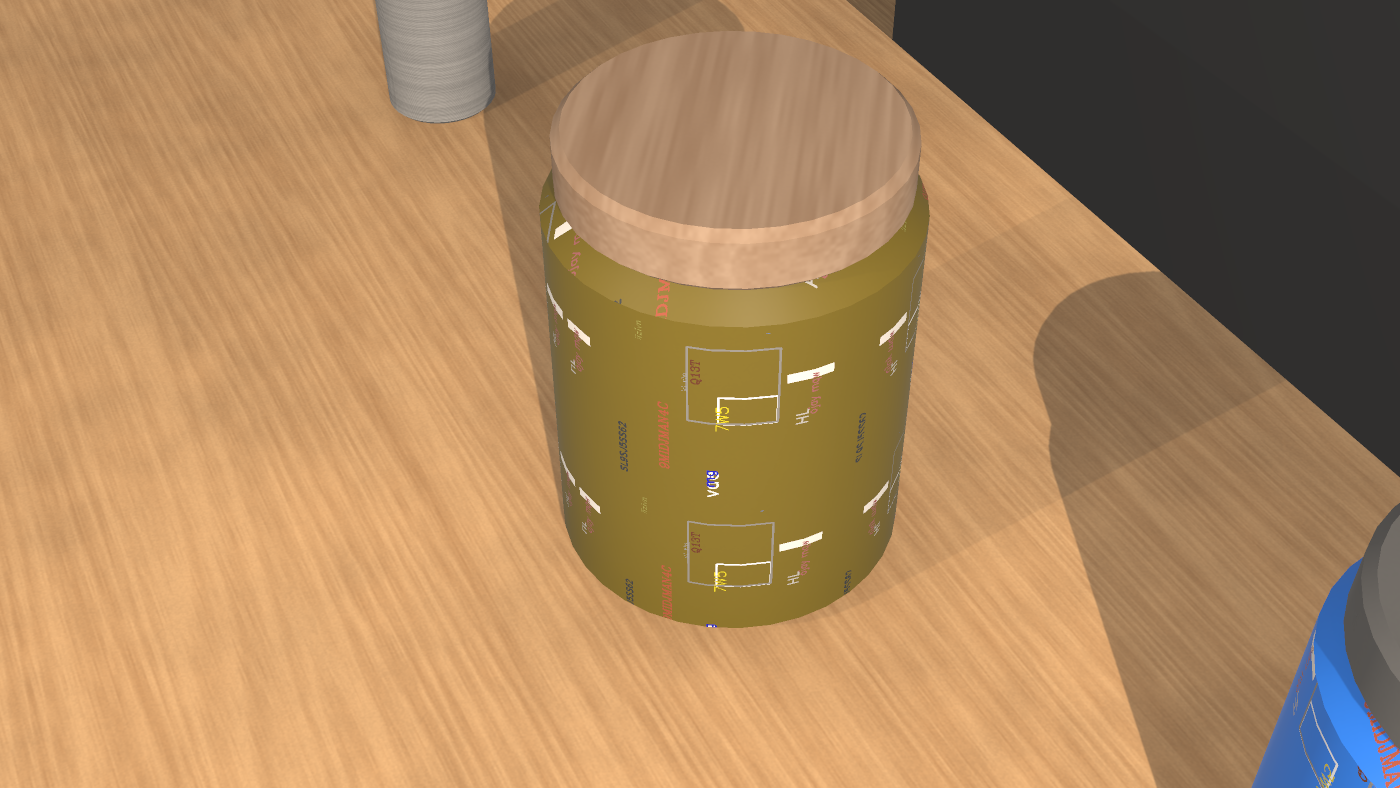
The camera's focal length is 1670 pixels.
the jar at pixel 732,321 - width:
8.0 cm
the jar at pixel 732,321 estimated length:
13.6 cm
